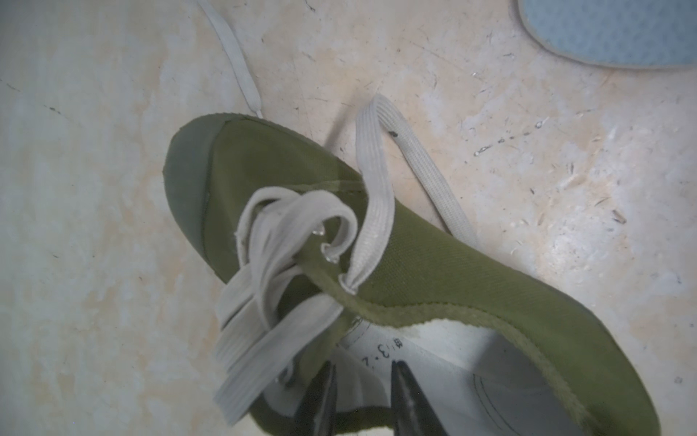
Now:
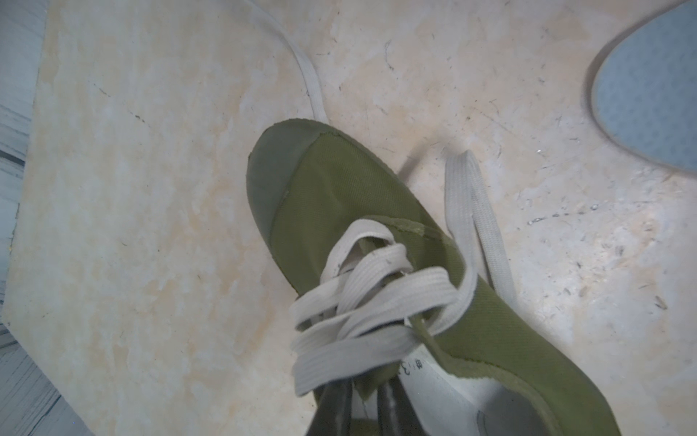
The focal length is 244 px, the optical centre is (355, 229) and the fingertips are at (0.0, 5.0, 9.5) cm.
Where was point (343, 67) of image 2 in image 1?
[262, 17]
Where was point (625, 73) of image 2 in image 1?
out of view
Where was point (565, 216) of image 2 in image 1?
[511, 140]
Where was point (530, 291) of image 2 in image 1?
[487, 229]
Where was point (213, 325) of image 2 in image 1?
[162, 329]
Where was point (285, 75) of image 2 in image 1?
[203, 35]
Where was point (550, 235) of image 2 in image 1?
[499, 164]
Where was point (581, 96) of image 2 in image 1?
[508, 7]
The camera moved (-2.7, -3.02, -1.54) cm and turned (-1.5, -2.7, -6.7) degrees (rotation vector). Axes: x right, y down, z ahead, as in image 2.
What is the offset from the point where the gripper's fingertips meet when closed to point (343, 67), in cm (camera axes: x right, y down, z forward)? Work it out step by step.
Same point in image 1: (262, 17)
Lens distortion: small
Corrected for the turn = (262, 17) rotated by (1.5, 2.7, 6.7) degrees = (299, 0)
Shift in y = 0 − 67 = -67 px
Pixels from centre = 0 − 229 = -229 px
Depth = (focal length × move down − pixels from centre × move ahead) / shift = (244 × (-3.02) − (-229) × (-1.54)) / (-67) = (-736.88 − 352.66) / (-67) = -1089.54 / (-67) = 16.3 cm
Right of the camera ≈ -0.9 cm
Down from the camera ≈ -10.2 cm
From the fingertips = (right, down, depth) − fingertips = (-0.9, -10.2, 16.3) − (0.0, 5.0, 9.5) = (-0.9, -15.2, 6.8) cm
Is that point where the fingertips would close? no
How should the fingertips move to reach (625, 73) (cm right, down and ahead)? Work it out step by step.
Same point in image 1: out of view, so can't triangulate
Estimated depth ≈ 12.2 cm
Right of the camera ≈ 13.5 cm
Down from the camera ≈ -7.4 cm
From the fingertips = (right, down, depth) − fingertips = (13.5, -7.4, 12.2) − (0.0, 5.0, 9.5) = (13.5, -12.4, 2.7) cm
Is that point where the fingertips would close? no
